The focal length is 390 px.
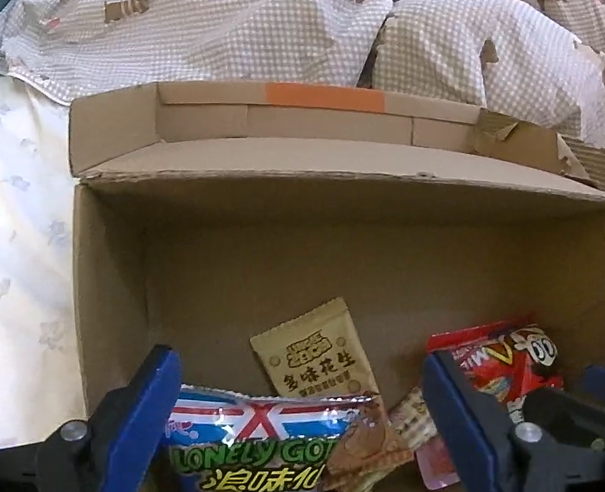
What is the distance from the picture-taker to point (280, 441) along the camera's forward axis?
0.517 feet

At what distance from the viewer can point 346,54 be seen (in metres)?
0.348

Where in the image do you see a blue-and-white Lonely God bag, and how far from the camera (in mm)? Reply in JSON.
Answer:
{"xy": [254, 465], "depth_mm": 153}

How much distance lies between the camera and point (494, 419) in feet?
0.248

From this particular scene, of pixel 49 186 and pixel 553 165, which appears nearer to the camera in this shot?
pixel 553 165

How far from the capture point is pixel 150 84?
24.2cm

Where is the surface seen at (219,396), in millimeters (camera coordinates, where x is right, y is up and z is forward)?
(-36, -66, 156)

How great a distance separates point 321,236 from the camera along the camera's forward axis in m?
0.229

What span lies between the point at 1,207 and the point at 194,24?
11.20 inches

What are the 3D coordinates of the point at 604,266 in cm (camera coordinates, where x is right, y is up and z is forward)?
(19.0, -1.2, 18.7)

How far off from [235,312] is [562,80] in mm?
381

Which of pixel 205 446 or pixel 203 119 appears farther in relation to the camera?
pixel 203 119

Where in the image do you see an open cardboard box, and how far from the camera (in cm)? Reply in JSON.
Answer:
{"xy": [110, 303], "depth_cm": 13.7}

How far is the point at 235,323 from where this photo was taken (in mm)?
215

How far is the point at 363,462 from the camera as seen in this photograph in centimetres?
19.4

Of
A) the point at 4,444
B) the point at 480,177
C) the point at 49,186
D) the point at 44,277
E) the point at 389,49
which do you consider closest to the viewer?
the point at 480,177

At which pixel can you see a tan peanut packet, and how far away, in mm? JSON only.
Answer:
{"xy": [316, 353], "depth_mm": 213}

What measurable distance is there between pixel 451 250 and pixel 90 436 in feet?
0.776

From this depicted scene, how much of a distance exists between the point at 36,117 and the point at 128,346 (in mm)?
321

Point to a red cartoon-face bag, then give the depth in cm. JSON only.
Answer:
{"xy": [510, 359], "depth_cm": 19.9}

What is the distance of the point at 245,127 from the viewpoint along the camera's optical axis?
282mm
